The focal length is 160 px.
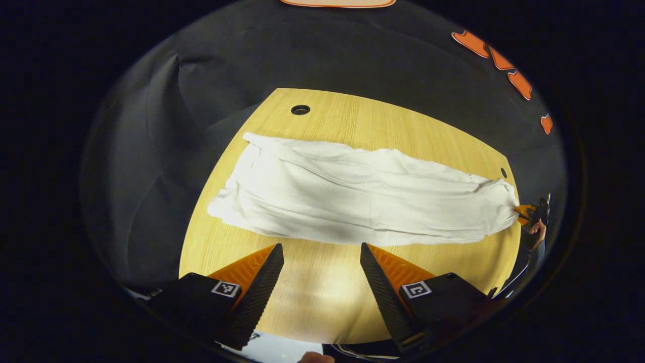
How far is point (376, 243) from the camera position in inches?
6.84

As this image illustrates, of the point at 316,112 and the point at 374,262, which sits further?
the point at 316,112

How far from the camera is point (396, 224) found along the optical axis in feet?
0.598

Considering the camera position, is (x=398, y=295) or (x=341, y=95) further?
(x=341, y=95)

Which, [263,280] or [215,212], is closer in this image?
[263,280]

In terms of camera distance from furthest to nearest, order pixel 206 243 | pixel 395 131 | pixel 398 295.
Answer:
pixel 395 131
pixel 206 243
pixel 398 295

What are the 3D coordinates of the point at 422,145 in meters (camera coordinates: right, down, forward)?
(0.191, -0.083, 0.257)

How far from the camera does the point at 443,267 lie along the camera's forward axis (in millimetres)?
153

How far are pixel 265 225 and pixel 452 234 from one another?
10.41 inches

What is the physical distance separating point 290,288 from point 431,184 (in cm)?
25.4

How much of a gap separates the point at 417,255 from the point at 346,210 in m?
0.122

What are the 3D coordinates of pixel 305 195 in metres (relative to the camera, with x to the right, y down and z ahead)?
(-0.022, 0.016, 0.202)

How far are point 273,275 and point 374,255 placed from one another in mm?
84

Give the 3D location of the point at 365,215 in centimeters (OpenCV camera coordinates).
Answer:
(5.3, 4.3, 19.0)

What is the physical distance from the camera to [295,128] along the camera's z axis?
26.7 cm

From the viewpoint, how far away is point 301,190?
0.674 feet

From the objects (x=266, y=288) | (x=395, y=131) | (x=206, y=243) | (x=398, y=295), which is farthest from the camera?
(x=395, y=131)

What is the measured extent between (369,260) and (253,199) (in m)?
0.161

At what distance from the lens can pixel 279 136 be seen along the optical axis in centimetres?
25.7

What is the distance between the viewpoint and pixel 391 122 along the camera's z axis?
28.5 cm

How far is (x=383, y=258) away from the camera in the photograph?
110 mm

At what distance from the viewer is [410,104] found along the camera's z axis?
11.82 inches

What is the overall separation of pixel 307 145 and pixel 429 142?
9.55 inches
